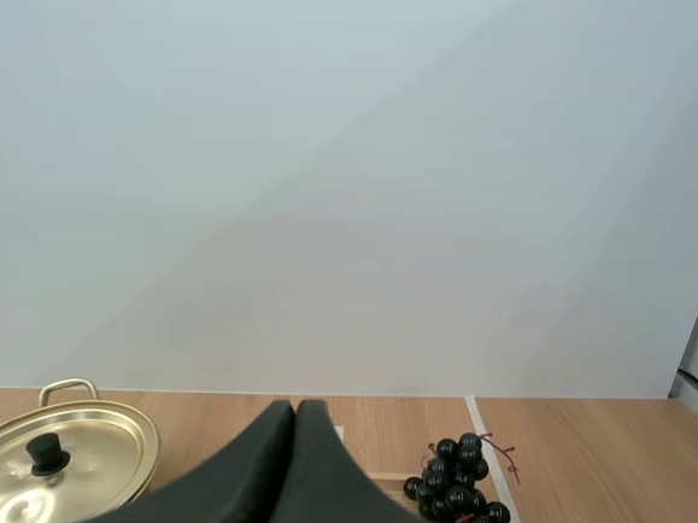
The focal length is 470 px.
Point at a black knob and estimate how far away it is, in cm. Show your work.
Pixel: (48, 457)
Opposite edges: (37, 438), (55, 472)
Apparent span = √((55 - 37)² + (472 - 438)²) = 38 px
True span ≈ 3.2 cm
Depth = focal length · true span / apparent span = 470 · 3.2 / 38 = 39.6 cm
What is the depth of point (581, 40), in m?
0.42
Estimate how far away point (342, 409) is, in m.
0.57
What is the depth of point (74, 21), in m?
0.41
